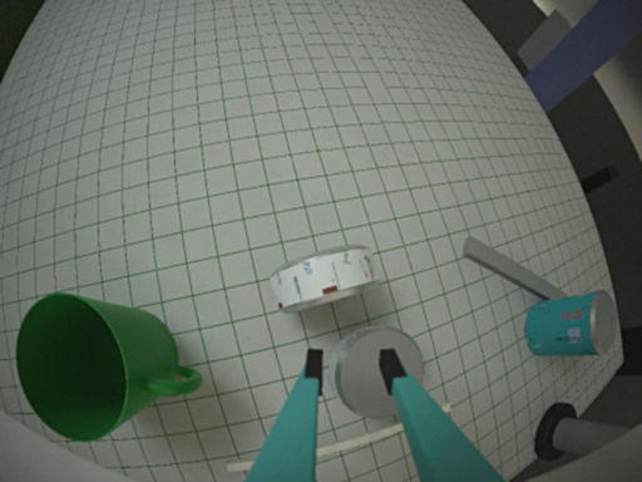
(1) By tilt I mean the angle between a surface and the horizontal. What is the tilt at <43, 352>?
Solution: 90 degrees
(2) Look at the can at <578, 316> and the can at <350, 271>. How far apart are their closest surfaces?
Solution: 23.1 centimeters
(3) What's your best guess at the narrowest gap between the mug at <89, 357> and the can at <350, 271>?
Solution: 7.9 centimeters
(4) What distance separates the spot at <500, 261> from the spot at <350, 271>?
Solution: 22.9 centimeters
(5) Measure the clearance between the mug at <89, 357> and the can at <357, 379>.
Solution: 10.7 centimeters
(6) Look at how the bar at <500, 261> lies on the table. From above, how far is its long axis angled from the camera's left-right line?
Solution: 22 degrees
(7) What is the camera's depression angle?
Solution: 71 degrees
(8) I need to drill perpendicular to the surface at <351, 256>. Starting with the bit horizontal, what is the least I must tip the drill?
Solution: 71 degrees
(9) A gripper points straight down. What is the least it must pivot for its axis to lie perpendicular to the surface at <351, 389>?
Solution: 0 degrees
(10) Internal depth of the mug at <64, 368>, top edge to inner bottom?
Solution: 11.4 centimeters
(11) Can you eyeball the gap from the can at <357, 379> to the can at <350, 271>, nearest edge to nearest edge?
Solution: 3.2 centimeters
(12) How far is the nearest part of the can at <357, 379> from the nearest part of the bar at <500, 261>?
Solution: 12.5 centimeters
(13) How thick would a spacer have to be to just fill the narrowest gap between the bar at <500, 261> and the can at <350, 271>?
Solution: 13.6 centimeters
